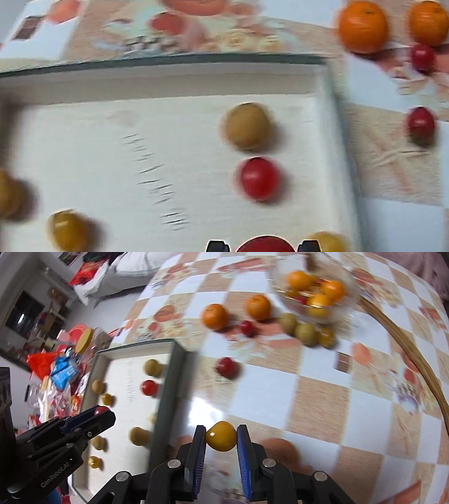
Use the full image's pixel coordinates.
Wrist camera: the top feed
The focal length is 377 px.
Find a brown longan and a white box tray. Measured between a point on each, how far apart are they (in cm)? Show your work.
Brown longan: at (245, 126), depth ≈ 19.8 cm
White box tray: at (139, 129), depth ≈ 21.2 cm
Gap across the image ≈ 6.4 cm
Depth gap = 21.2 − 19.8 = 1.4 cm
Straight-line distance = √(gap across the image² + depth gap²) = √(6.4² + 1.4²) = 6.6 cm
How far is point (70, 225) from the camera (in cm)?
16.6
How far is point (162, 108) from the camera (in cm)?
21.9
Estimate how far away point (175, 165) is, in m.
0.206
